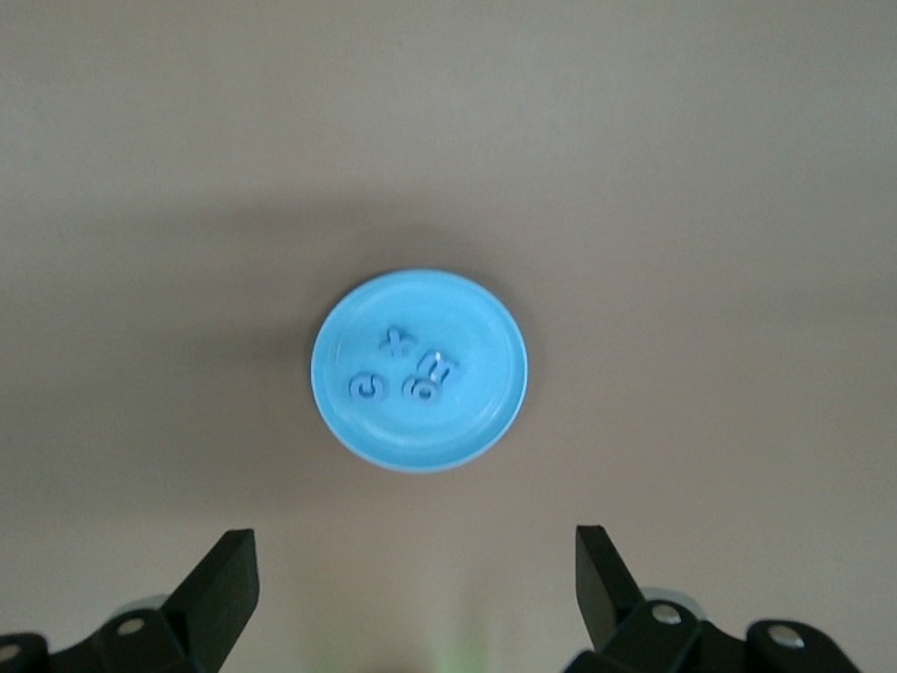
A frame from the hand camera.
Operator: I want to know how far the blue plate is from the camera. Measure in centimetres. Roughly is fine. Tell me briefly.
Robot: Somewhere near 51 cm.
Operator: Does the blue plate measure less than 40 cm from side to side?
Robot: yes
